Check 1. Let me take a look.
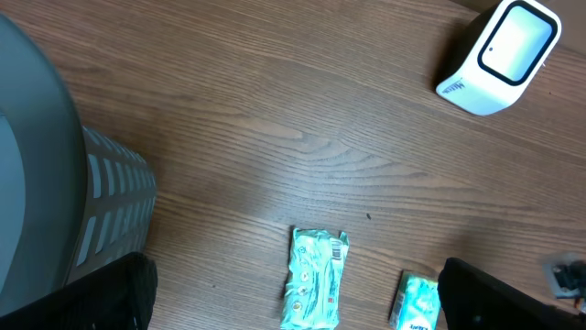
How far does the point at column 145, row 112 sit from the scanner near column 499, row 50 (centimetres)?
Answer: Roughly 44.3 cm
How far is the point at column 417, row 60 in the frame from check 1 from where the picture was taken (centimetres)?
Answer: Roughly 42.6 cm
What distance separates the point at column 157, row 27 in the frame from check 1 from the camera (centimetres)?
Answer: Roughly 37.3 cm
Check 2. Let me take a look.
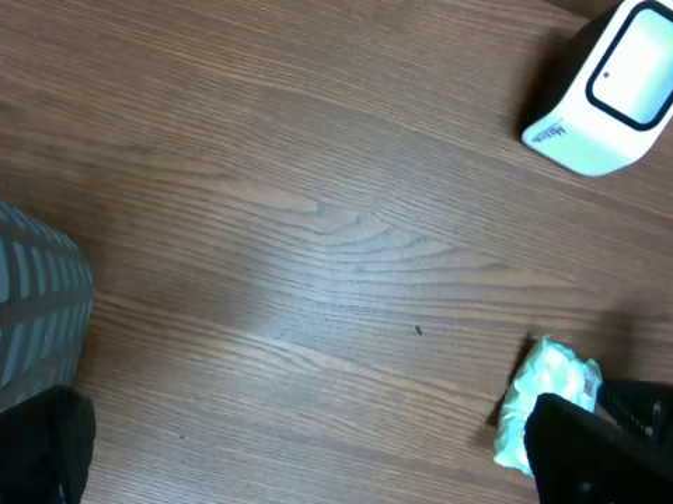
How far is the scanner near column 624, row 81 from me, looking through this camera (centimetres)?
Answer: Roughly 37.8 cm
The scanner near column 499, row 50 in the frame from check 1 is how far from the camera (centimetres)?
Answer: Roughly 36.0 cm
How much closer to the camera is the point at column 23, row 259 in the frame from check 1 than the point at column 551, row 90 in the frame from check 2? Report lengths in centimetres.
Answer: 32.2 cm
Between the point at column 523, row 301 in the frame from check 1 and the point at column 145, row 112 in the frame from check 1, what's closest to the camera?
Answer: The point at column 523, row 301 in the frame from check 1
